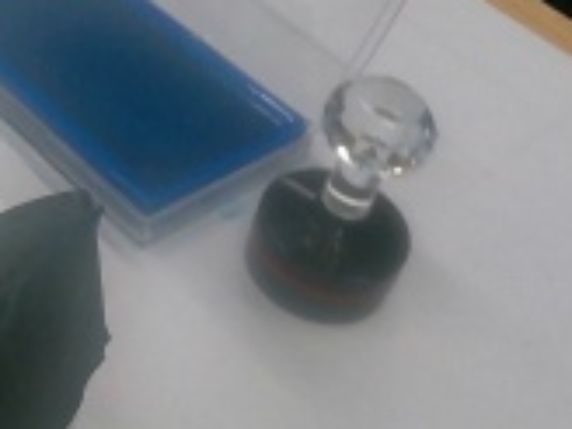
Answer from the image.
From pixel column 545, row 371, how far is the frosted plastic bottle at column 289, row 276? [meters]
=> not in view
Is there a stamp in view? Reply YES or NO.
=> YES
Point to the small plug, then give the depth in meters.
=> not in frame
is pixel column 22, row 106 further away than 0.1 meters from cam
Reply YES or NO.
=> YES
